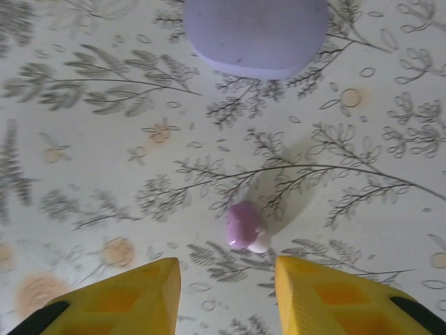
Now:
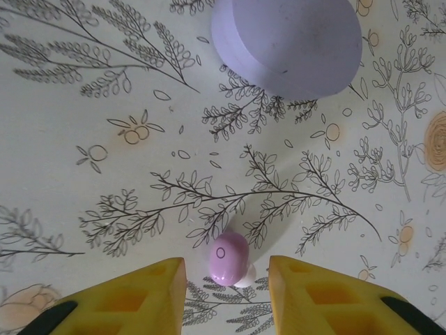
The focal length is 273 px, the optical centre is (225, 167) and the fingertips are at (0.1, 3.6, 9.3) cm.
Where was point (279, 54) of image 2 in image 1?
[230, 49]
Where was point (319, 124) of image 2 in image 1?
[329, 94]
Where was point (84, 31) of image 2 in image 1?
[121, 77]
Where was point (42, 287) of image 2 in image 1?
[123, 239]
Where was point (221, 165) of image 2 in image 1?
[229, 149]
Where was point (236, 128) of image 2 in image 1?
[237, 116]
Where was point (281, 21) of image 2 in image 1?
[222, 23]
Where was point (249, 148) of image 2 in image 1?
[252, 130]
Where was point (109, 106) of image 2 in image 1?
[142, 120]
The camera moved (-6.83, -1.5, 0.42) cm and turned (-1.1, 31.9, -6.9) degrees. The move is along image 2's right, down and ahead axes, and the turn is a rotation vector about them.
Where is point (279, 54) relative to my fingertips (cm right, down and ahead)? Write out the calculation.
Same point in image 1: (230, 49)
Lens distortion: small
Corrected for the turn = (230, 49) rotated by (1.1, -31.9, 6.9) degrees = (80, 16)
Disparity in x = 80 - 279 = -199 px
Pixels from centre = 80 - 225 = -145 px
Depth = (focal length * move right - pixels from centre * move ahead) / disparity = (273 * (-6.83) - (-145) * 0.42) / (-199) = (-1864.59 - (-60.9)) / (-199) = -1803.69 / (-199) = 9.1 cm
Right of the camera = (x - centre x) * depth / focal length = (279 - 225) * 9.1 / 273 = 1.8 cm
Down from the camera = (y - centre y) * depth / focal length = (54 - 167) * 9.1 / 273 = -3.8 cm
Offset = (right, down, depth) - fingertips = (1.8, -3.8, 9.1) - (0.1, 3.6, 9.3) = (1.7, -7.4, -0.2) cm
Between the fingers? no
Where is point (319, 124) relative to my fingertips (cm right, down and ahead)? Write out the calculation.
Same point in image 1: (329, 94)
Lens distortion: small
Corrected for the turn = (329, 94) rotated by (1.1, -31.9, 6.9) degrees = (180, 96)
Disparity in x = 180 - 319 = -139 px
Pixels from centre = 180 - 225 = -45 px
Depth = (focal length * move right - pixels from centre * move ahead) / disparity = (273 * (-6.83) - (-45) * 0.42) / (-139) = (-1864.59 - (-18.9)) / (-139) = -1845.69 / (-139) = 13.3 cm
Right of the camera = (x - centre x) * depth / focal length = (319 - 225) * 13.3 / 273 = 4.6 cm
Down from the camera = (y - centre y) * depth / focal length = (124 - 167) * 13.3 / 273 = -2.1 cm
Offset = (right, down, depth) - fingertips = (4.6, -2.1, 13.3) - (0.1, 3.6, 9.3) = (4.5, -5.7, 4.0) cm
Between the fingers? no
